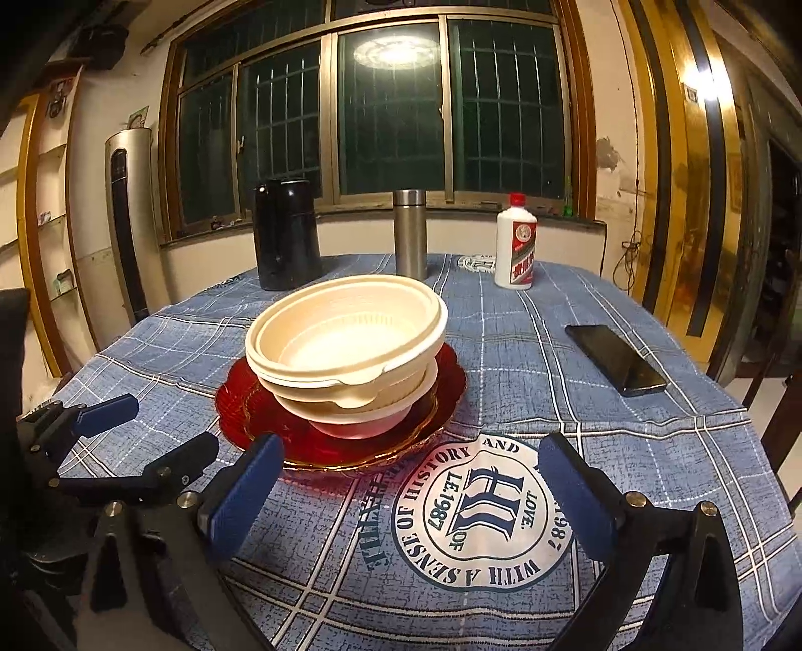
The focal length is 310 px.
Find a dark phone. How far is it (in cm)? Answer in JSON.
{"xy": [614, 358], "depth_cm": 31.5}
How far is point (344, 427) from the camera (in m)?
0.210
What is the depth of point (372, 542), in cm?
15.7
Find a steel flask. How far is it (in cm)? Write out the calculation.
Position in the image: (410, 233)
Endpoints: (394, 236), (426, 235)
Size in the image = sqrt((426 - 394)**2 + (236 - 235)**2) = 32 px
Physical size ~ 6.3 cm
Distance = focal length * physical size / size in the image = 310 * 6.3 / 32 = 61.0 cm
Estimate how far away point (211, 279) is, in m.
1.720
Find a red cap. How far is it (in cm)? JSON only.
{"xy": [518, 200], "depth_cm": 50.7}
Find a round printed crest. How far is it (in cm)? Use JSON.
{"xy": [481, 511], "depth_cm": 16.5}
